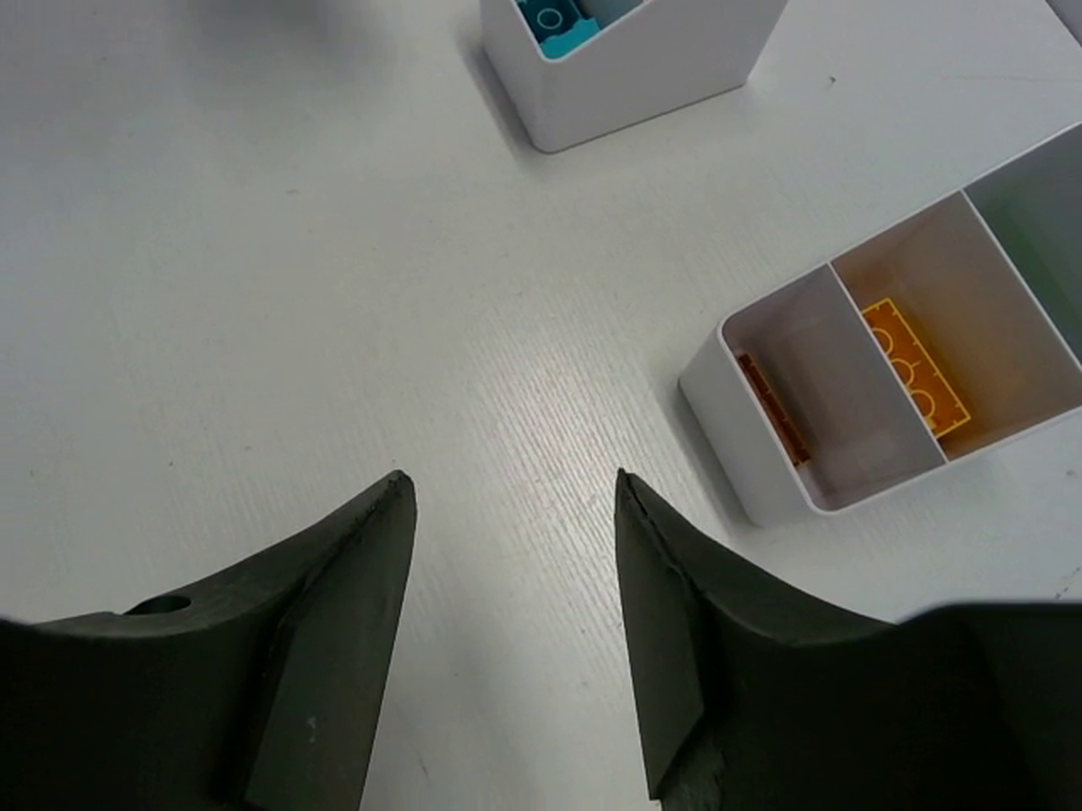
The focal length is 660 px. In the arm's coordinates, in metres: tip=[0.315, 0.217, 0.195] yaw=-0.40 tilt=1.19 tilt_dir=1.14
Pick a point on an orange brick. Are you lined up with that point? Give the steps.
Orange brick: at (915, 364)
Going straight down, the gripper lands at: (499, 560)
Offset right in the picture ≈ 0.180 m
Offset up in the picture ≈ 0.082 m
Picture right, in the arm's axes = (cos(yaw), sin(yaw)) = (cos(-0.40), sin(-0.40)) = (0.921, -0.389)
Picture up, in the arm's axes = (-sin(yaw), cos(yaw)) = (0.389, 0.921)
Move = offset right * picture right + offset up * picture up = 0.180 * (0.921, -0.389) + 0.082 * (0.389, 0.921) = (0.198, 0.006) m
New position = tip + move = (0.315, 0.217) + (0.198, 0.006) = (0.513, 0.223) m
Length of the move = sqrt(0.198^2 + 0.006^2) = 0.198 m
Lined up (within 0.02 m)? 0.198 >= 0.02, so no
